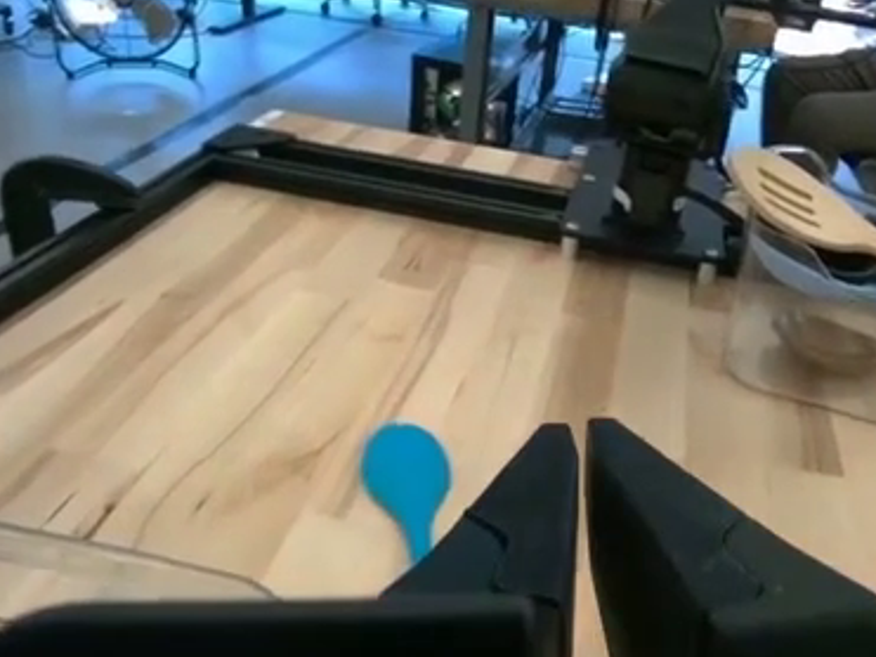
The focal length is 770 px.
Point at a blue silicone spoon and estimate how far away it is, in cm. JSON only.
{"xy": [407, 471], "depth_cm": 38.1}
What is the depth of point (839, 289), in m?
0.436
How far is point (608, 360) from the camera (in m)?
0.485
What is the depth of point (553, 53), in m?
2.771
